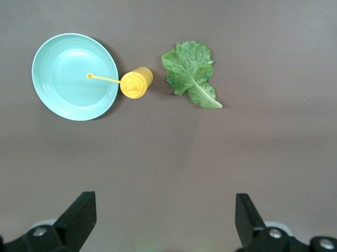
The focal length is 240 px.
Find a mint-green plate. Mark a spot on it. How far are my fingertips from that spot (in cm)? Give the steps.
Where the fingertips would meet: at (168, 198), depth ≈ 16.4 cm
Mint-green plate: at (75, 76), depth ≈ 55.9 cm
Forward = object depth - fingertip depth = 55.9 - 16.4 = 39.5 cm
Right of the fingertips ≈ -24.5 cm
Down from the fingertips ≈ -14.3 cm
Total distance = sqrt(forward^2 + right^2 + down^2) = sqrt(39.5^2 + (-24.5)^2 + (-14.3)^2) = 48.6 cm
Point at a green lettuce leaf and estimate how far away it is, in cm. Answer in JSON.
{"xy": [189, 74], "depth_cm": 53.8}
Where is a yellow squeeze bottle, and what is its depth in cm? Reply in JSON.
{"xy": [136, 82], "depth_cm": 41.5}
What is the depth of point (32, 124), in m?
0.594
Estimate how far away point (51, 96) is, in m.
0.561
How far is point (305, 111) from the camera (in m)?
0.578
